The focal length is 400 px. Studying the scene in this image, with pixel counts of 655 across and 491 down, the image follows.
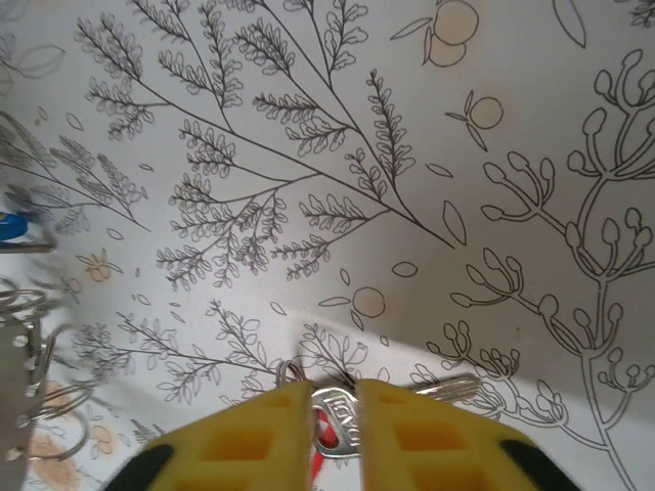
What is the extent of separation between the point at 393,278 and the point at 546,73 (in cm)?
5.8

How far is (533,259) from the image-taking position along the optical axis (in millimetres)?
93

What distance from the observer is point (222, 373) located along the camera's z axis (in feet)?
0.432

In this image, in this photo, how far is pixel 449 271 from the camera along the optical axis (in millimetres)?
100

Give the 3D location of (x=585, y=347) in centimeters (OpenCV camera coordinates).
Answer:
(6.1, 2.4, 9.4)

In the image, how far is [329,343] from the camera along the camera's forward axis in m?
0.116

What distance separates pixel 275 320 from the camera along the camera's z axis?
120mm

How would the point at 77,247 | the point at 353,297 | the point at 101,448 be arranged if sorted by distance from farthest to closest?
the point at 101,448 → the point at 77,247 → the point at 353,297

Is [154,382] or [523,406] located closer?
[523,406]

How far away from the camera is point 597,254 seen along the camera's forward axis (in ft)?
0.290

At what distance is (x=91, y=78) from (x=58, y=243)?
0.060m

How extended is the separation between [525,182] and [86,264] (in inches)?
5.52

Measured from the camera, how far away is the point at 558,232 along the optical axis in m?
0.090

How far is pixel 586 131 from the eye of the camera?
0.083 meters

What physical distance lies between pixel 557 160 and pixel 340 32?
57mm

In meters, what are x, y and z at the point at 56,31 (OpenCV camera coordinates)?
(-0.082, -0.064, 0.118)

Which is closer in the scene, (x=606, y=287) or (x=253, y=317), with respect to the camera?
(x=606, y=287)

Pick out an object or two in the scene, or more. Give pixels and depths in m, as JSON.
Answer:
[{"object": "blue key", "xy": [8, 226], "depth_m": 0.135}]
